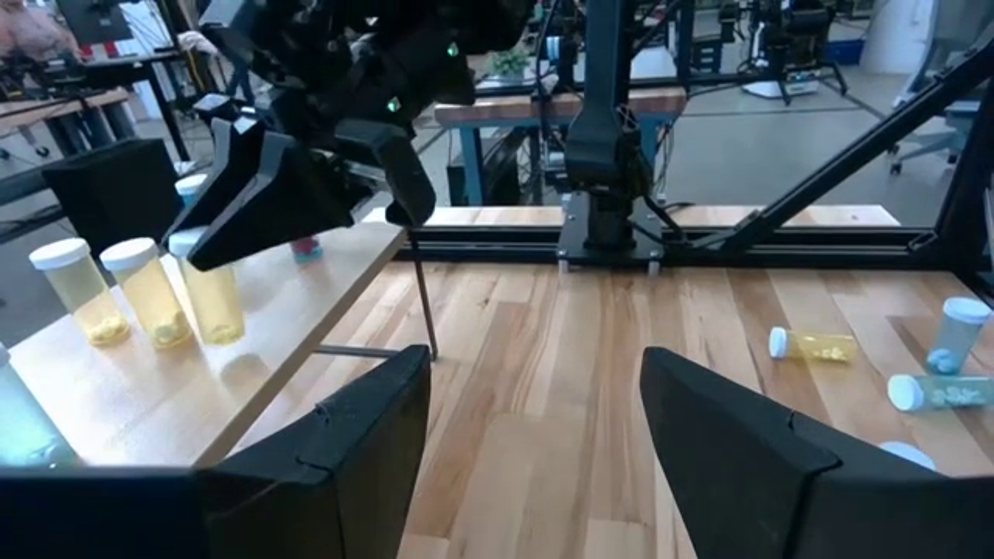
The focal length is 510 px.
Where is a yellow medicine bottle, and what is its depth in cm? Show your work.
Position in the image: (212, 292)
Edge pixels: (188, 293), (233, 276)
Span in pixels = √((233 - 188)² + (293 - 276)²) = 48 px
Actual span ≈ 2.5 cm
Distance = focal length × actual span / span in pixels = 510 × 2.5 / 48 = 26.6 cm
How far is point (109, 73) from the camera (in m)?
3.215
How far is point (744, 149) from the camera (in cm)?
321.0
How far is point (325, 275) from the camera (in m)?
0.355
